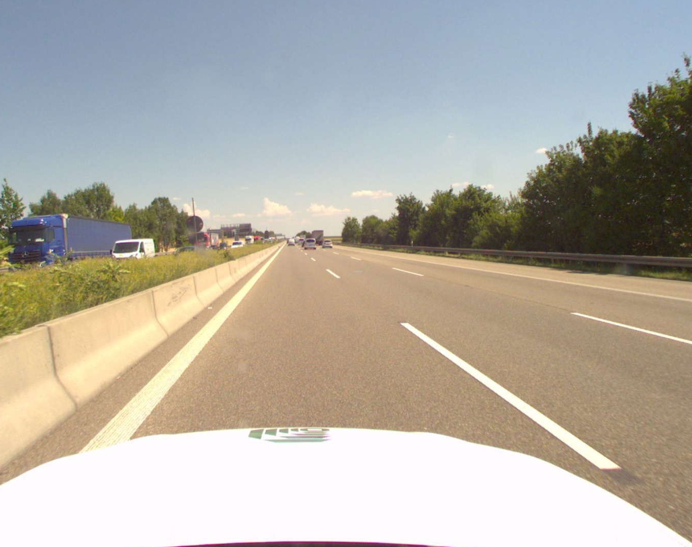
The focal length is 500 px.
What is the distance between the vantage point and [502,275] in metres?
21.4

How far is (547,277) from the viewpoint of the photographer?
2014 centimetres

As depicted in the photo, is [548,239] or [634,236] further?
[548,239]

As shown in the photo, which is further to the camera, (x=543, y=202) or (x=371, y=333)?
(x=543, y=202)

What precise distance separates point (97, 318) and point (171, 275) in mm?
5266

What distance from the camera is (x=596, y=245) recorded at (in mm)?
27743

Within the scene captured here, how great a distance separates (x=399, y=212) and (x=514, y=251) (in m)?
41.5

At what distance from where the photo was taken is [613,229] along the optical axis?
27.4 m

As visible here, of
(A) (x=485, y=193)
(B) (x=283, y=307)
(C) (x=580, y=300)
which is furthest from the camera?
(A) (x=485, y=193)

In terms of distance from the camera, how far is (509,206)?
4127cm

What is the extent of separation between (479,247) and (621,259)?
2216 cm

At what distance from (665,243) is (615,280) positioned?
7340mm

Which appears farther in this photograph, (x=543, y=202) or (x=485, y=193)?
(x=485, y=193)

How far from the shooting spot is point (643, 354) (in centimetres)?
708

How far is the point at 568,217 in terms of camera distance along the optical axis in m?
29.4

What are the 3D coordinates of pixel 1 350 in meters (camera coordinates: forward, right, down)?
(3.53, -2.64, 0.59)

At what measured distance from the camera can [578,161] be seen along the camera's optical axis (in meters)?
30.1

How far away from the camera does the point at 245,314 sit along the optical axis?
1050 cm

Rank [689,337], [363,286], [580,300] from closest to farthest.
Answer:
[689,337], [580,300], [363,286]

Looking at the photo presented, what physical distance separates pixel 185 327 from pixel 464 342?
476 centimetres

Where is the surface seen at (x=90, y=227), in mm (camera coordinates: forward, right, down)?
(33898, -18688, -3250)

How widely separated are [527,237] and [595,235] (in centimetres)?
910

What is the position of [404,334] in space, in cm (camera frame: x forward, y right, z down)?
(838, 89, 96)
